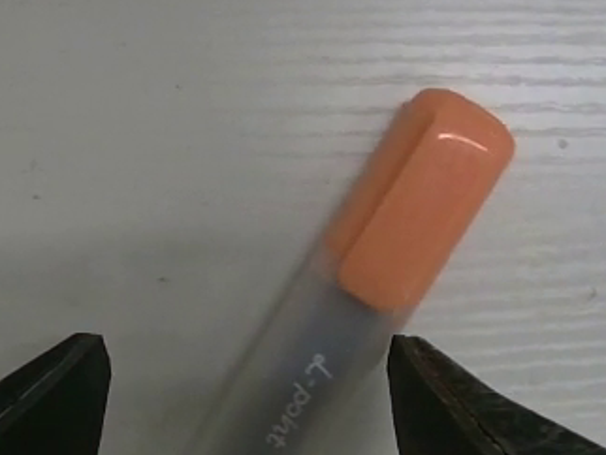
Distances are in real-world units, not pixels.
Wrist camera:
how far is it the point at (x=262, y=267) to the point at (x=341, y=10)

About 5.7 centimeters.

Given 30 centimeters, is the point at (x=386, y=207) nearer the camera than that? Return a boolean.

True

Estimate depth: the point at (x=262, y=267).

Roughly 15.9 centimeters.

